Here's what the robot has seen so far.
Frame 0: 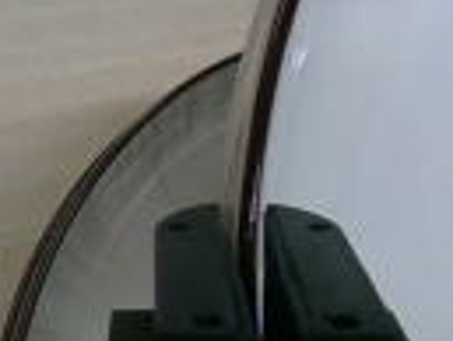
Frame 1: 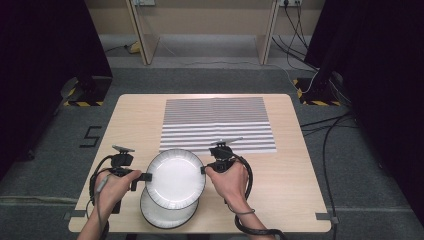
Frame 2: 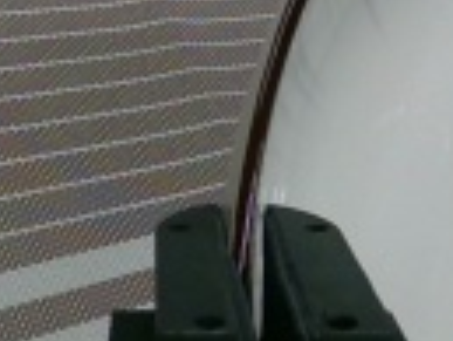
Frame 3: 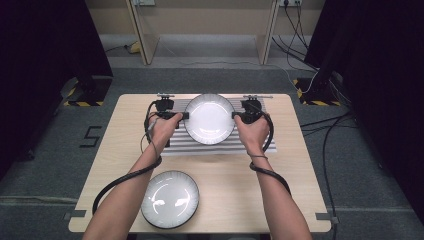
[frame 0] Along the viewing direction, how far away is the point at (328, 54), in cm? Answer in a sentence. The camera sees the point at (328, 54) at a depth of 12.7 centimetres.
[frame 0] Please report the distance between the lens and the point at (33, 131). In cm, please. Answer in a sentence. The point at (33, 131) sits 18.6 centimetres from the camera.
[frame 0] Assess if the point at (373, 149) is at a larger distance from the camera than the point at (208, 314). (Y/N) Y
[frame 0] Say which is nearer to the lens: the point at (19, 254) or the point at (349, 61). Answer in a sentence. Of the point at (19, 254) and the point at (349, 61), the camera is closer to the point at (349, 61).
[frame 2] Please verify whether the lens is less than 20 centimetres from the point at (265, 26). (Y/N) N
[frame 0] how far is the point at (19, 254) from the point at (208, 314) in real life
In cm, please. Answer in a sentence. distance from the point at (208, 314) to the point at (19, 254) is roughly 10.9 centimetres
